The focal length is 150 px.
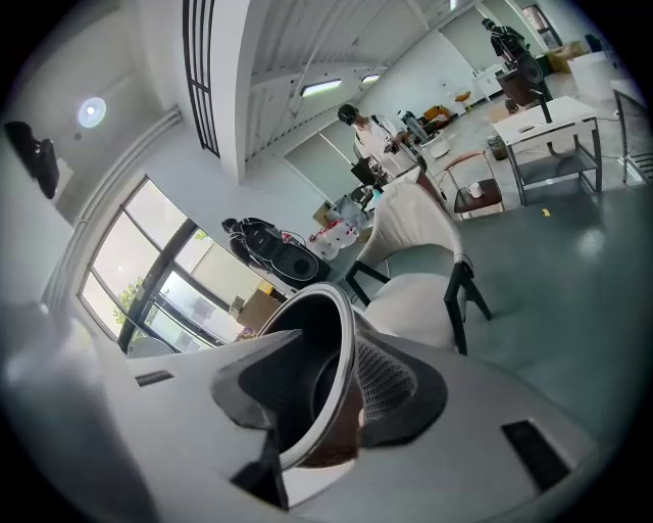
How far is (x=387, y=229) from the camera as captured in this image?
67.0 cm

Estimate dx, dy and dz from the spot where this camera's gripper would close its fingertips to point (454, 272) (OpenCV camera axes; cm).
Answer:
(33.1, -1.1, 21.5)

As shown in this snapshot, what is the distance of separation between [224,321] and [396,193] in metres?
3.653

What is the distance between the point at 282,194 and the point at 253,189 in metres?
0.632

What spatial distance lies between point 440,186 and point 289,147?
11.460ft

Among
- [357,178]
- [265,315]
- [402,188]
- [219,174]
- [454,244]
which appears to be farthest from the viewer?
[357,178]

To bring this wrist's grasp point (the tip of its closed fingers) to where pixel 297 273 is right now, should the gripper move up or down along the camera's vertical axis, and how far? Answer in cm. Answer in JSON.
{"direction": "down", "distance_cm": 12.3}

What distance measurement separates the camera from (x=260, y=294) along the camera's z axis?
200.9 centimetres

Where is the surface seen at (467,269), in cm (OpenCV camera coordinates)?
(37.9, 3.6, 32.5)

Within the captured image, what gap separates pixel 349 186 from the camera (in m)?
4.149

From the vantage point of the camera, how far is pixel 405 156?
51.38 inches

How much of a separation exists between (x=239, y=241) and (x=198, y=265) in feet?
7.093

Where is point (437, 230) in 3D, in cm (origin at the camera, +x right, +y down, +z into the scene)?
(38.9, -8.9, 46.7)

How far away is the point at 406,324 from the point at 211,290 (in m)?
3.508

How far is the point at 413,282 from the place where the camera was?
24.36 inches

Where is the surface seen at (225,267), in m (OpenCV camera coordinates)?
(-2.099, 0.239, 2.919)

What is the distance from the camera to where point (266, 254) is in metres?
1.467

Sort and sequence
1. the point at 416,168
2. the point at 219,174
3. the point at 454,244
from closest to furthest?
the point at 454,244
the point at 416,168
the point at 219,174

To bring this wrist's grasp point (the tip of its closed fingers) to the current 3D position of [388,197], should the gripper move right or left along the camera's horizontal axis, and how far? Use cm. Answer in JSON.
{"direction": "right", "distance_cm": 26.4}

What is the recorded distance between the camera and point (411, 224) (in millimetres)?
577

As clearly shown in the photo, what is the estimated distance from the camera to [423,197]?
449 mm

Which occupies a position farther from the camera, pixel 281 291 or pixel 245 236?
pixel 281 291

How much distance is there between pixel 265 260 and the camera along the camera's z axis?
146.6cm

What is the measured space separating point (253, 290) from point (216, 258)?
1.034 meters

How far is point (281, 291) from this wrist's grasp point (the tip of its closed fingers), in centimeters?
324.1

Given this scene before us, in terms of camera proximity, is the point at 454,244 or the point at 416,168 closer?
the point at 454,244

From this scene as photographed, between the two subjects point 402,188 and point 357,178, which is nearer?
point 402,188
